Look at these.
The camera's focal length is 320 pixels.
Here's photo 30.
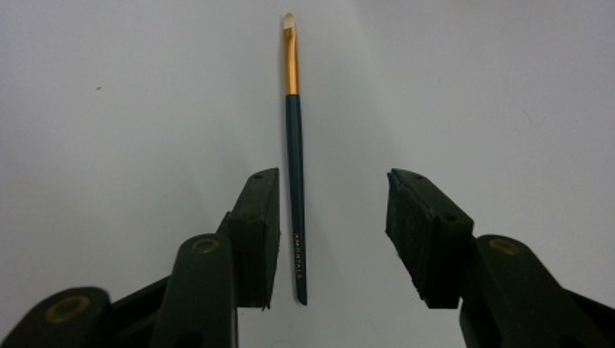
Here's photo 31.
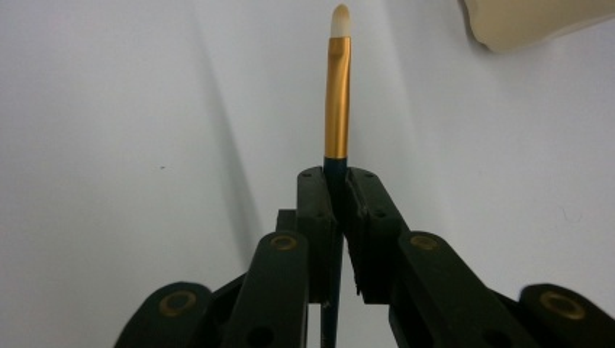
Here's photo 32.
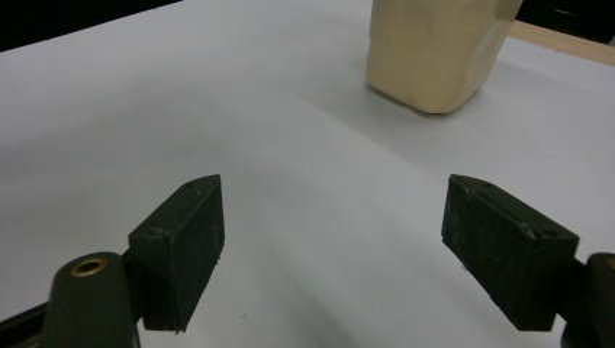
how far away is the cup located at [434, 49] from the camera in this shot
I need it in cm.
around 20.3 centimeters
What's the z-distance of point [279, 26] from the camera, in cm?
around 36.9 centimeters
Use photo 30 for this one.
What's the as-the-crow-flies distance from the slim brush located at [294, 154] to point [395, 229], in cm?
around 7.8 centimeters
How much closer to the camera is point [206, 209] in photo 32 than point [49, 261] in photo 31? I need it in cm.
5.8 centimeters
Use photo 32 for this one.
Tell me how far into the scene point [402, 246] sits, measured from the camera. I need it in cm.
around 17.0 centimeters
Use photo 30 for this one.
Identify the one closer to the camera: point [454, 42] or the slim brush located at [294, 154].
the slim brush located at [294, 154]
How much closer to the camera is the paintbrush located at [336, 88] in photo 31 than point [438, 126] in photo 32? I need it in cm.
15.1 centimeters
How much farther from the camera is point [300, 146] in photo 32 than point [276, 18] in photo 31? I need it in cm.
6.5 centimeters
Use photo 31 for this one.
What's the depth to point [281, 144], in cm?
around 16.4 centimeters
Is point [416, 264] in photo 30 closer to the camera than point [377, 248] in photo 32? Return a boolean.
true
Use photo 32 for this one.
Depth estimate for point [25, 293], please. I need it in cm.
around 15.9 centimeters
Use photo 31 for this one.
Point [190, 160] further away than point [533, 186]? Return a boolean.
false
